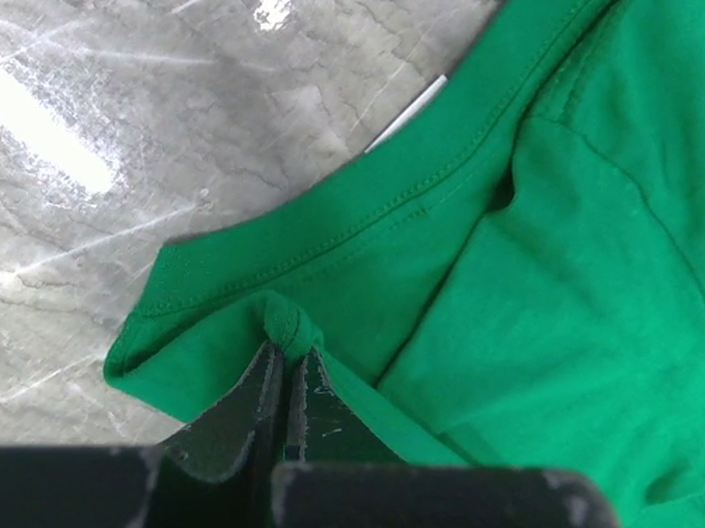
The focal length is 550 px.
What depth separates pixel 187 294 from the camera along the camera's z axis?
16.7 centimetres

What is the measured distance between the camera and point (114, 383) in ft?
0.550

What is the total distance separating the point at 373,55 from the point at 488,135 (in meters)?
0.042

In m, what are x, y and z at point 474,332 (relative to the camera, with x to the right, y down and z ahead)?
(0.043, 0.025, 0.197)

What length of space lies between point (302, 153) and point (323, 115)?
0.040 ft

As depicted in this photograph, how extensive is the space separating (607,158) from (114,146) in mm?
149

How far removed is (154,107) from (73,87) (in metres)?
0.021

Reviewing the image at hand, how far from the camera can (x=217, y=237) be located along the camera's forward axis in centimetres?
16.3

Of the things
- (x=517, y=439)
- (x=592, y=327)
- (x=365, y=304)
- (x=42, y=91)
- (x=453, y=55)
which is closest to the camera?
(x=42, y=91)

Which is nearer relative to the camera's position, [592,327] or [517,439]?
[592,327]

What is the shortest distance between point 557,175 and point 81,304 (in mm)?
152

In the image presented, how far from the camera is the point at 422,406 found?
205 mm

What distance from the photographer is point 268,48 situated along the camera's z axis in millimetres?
147

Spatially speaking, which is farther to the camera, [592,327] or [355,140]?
[592,327]

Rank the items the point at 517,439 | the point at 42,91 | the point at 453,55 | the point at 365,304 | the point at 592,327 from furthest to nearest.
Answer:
the point at 517,439 → the point at 592,327 → the point at 365,304 → the point at 453,55 → the point at 42,91

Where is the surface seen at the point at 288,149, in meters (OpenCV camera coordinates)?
(-0.019, -0.033, 0.159)

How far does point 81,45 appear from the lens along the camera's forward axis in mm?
135

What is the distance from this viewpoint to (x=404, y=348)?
195 mm

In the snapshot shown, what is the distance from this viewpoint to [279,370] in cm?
11.7

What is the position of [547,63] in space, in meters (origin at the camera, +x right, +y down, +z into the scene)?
(0.056, -0.057, 0.164)

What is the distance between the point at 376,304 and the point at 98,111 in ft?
0.336

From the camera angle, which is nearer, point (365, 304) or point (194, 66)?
point (194, 66)

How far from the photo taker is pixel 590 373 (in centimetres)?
21.5
